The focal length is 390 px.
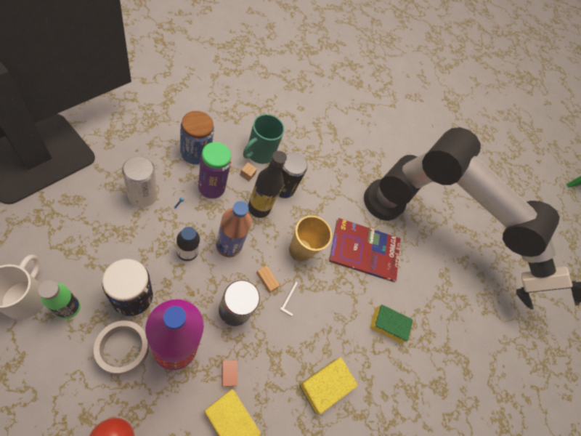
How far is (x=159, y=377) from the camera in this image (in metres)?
0.787

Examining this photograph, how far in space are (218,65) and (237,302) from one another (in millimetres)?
744

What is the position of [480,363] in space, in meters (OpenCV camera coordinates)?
(0.469, 0.360, 0.976)

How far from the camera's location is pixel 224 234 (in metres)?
0.826

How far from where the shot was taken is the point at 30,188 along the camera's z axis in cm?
87.2

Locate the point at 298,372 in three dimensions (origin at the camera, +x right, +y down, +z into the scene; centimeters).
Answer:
(1.7, 33.5, 85.8)

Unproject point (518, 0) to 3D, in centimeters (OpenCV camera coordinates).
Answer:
(103.8, -98.8, 179.4)

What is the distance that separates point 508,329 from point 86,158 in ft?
3.764

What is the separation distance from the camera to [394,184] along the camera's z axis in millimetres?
967

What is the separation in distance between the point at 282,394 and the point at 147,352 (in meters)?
0.292

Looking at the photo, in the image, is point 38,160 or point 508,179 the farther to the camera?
point 508,179

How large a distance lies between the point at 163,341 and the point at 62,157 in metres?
0.584

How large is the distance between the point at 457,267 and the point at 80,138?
1.024 m

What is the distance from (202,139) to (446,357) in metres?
0.786

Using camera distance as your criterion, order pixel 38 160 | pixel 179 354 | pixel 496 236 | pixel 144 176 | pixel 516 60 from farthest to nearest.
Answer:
pixel 516 60
pixel 496 236
pixel 38 160
pixel 144 176
pixel 179 354

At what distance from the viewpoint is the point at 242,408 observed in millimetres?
775

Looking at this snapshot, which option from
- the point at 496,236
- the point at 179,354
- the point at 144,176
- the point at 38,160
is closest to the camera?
the point at 179,354

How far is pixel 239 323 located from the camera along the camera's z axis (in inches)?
32.77

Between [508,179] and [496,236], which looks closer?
[496,236]

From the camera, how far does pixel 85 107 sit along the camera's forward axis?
1.003 meters

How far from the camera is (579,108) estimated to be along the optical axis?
155.0 centimetres

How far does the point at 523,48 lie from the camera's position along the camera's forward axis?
1633mm

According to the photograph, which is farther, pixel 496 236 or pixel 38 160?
pixel 496 236
